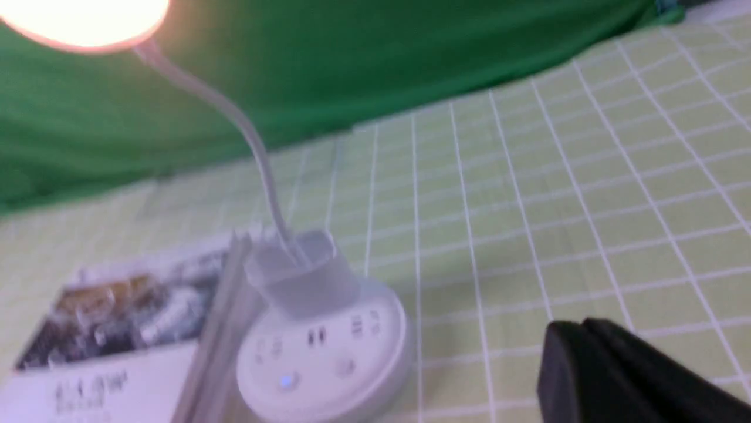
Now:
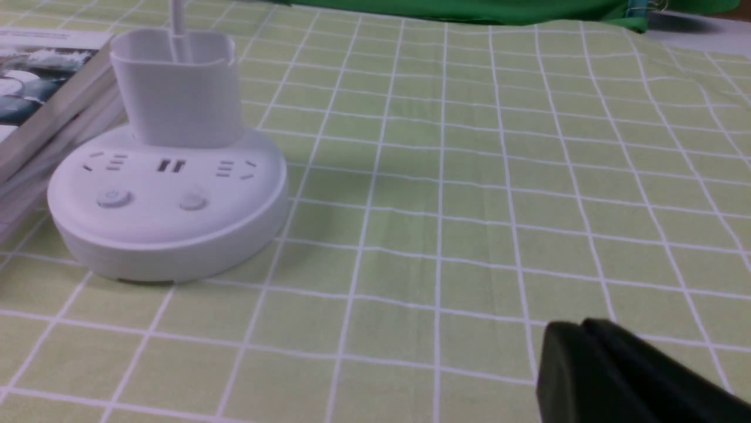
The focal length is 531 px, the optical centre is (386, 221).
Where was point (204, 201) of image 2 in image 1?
[351, 362]
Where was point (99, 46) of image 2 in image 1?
[227, 246]
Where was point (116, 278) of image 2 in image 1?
out of view
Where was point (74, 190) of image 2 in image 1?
[255, 384]
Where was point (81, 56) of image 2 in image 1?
[218, 262]
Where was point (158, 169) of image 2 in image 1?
[309, 343]
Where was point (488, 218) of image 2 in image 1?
[591, 289]
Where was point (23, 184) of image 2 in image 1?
[215, 382]
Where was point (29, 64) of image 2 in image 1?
[185, 281]
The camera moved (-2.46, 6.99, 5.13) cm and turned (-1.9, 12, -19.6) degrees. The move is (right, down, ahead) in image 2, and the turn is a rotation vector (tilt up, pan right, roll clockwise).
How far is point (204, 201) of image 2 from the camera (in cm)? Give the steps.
Same point in image 1: (351, 362)
Lens distortion: small
Without the rotation = (351, 362) rotated by (1.9, -12, 19.6) degrees = (194, 310)
Parallax in y = 310 - 201 = 109 px
Pixels from centre = 310 - 221 = 89 px
Depth = (focal length × move down - pixels from centre × move ahead) / parallax = (531 × 6.99 - 89 × 5.13) / 109 = (3711.69 - 456.57) / 109 = 3255.12 / 109 = 29.9 cm
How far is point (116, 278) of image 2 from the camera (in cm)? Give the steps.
Same point in image 1: out of view, so can't triangulate
Depth ≈ 28.8 cm
